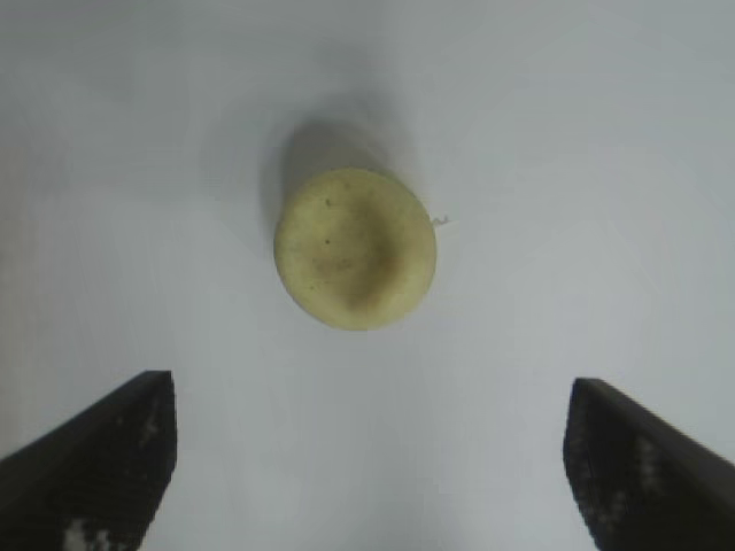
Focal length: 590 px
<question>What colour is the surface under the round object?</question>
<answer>The surface is a pale grey-white.</answer>
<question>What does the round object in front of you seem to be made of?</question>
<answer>It's hard to be certain, but it has a smooth, matte look like rubber, soft plastic or dough.</answer>
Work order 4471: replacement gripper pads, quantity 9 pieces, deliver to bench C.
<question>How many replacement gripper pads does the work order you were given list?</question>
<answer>The work order lists 9 pieces.</answer>
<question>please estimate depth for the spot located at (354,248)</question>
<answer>19.6 cm</answer>
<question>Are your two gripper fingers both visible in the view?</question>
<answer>Yes, one finger shows at the lower left and the other at the lower right.</answer>
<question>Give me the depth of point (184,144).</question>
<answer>22.5 cm</answer>
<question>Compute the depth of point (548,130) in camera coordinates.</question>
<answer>21.7 cm</answer>
